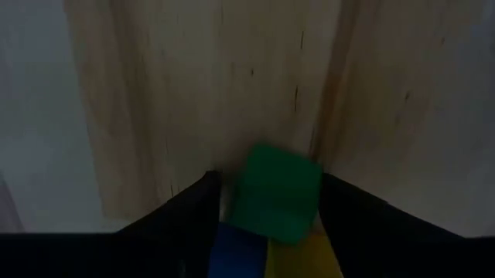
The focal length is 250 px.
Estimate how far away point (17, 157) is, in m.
0.103
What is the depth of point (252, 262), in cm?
9.3
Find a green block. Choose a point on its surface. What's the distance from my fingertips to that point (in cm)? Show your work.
Where the fingertips would meet: pixel (272, 185), depth ≈ 11.0 cm
Green block: pixel (277, 189), depth ≈ 8.8 cm
Ahead = object depth - fingertip depth = 8.8 - 11.0 = -2.2 cm
Right of the fingertips ≈ 0.0 cm
Down from the fingertips ≈ -0.2 cm
Straight-line distance = √(ahead² + right² + down²) = √((-2.2)² + 0.0² + (-0.2)²) = 2.2 cm
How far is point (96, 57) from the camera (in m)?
0.086
